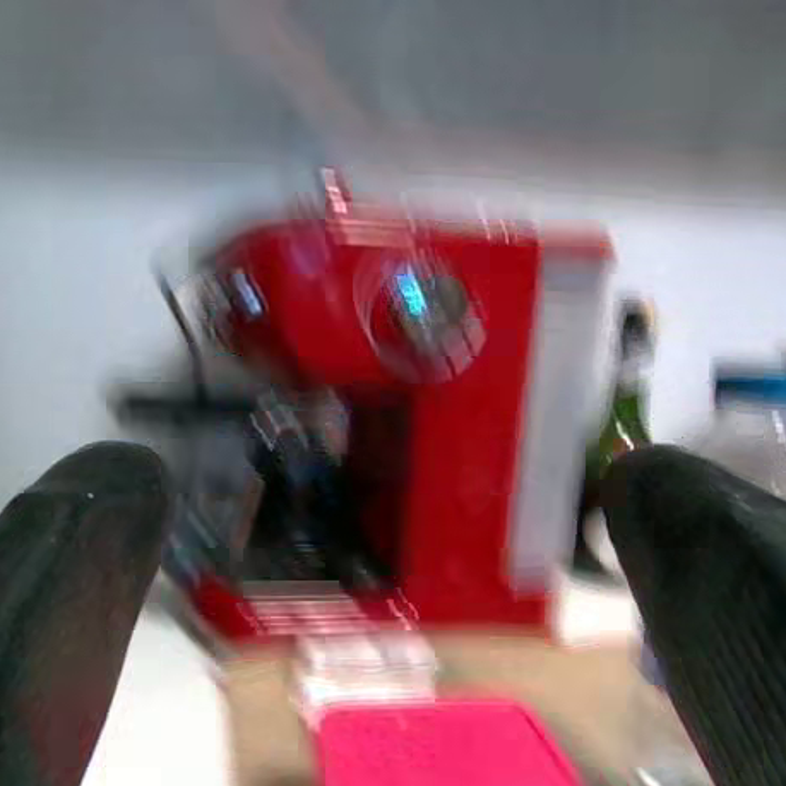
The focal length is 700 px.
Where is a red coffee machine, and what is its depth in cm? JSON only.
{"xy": [449, 333], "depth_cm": 42.3}
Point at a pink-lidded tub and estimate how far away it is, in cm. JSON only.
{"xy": [440, 761], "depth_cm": 27.3}
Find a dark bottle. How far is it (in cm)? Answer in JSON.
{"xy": [624, 432], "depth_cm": 59.4}
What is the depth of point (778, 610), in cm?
6.4
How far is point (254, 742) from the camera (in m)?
0.366
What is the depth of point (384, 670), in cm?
42.1
